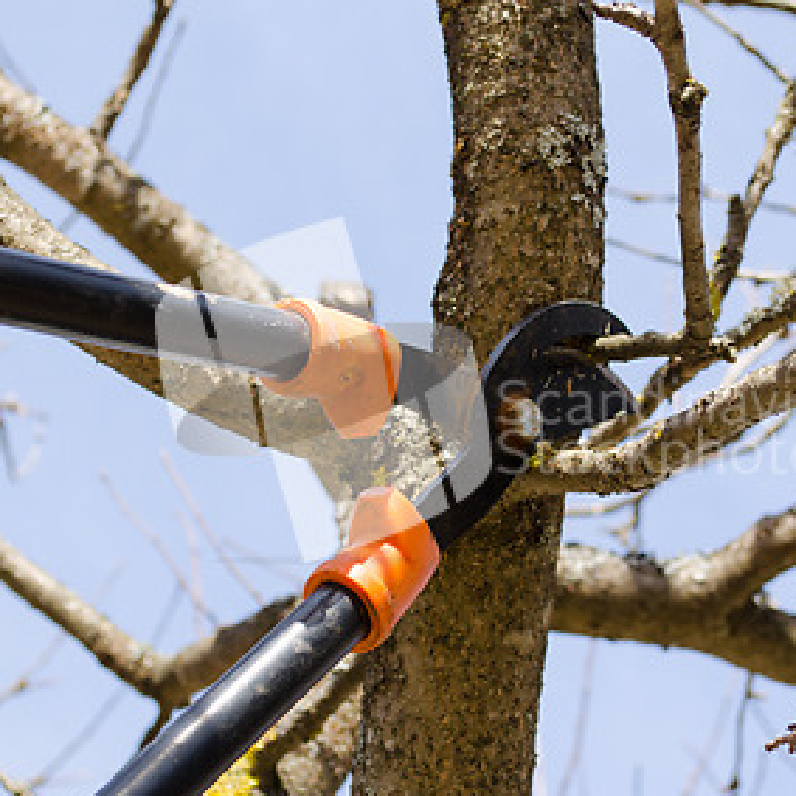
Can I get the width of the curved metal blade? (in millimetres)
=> Best guess: 41 mm.
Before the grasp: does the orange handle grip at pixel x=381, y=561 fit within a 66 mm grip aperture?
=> Yep.
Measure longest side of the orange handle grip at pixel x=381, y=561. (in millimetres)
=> around 58 mm
